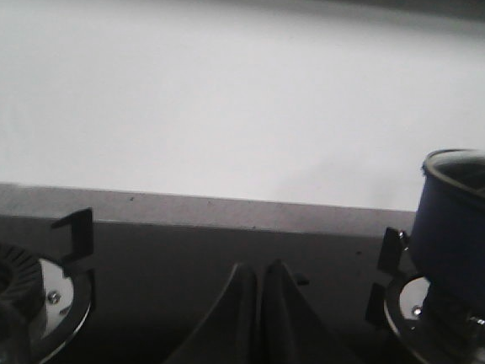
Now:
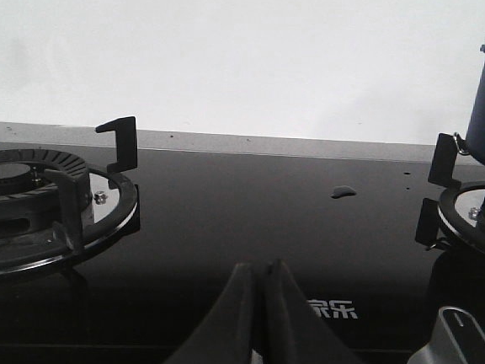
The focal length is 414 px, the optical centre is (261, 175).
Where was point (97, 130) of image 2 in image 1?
[53, 224]
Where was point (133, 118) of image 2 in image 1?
[89, 211]
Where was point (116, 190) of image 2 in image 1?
[70, 282]
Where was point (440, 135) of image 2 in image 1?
[387, 229]
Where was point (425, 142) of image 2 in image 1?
[379, 206]
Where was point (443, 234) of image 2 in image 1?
[386, 335]
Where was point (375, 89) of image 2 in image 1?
[333, 158]
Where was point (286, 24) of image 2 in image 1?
[249, 96]
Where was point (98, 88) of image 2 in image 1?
[58, 149]
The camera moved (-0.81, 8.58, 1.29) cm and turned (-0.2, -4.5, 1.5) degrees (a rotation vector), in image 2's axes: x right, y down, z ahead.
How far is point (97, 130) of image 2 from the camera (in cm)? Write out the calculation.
Match in image 1: (53, 224)
Lens distortion: small
Without the rotation = (53, 224) rotated by (0.2, 4.5, -1.5) degrees = (94, 226)
Parallax in y = 226 - 130 = 96 px
Pixels from centre = 226 - 175 = 51 px
Depth = (focal length * move down - pixels from centre * move ahead) / parallax = (414 * 8.58 - 51 * 1.29) / 96 = (3552.12 - 65.79) / 96 = 3486.33 / 96 = 36.3 cm
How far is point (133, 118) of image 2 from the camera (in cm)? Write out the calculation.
Match in image 1: (89, 211)
Lens distortion: small
Without the rotation = (89, 211) rotated by (0.2, 4.5, -1.5) degrees = (127, 212)
Parallax in y = 212 - 118 = 94 px
Pixels from centre = 212 - 175 = 37 px
Depth = (focal length * move down - pixels from centre * move ahead) / parallax = (414 * 8.58 - 37 * 1.29) / 94 = (3552.12 - 47.73) / 94 = 3504.39 / 94 = 37.3 cm
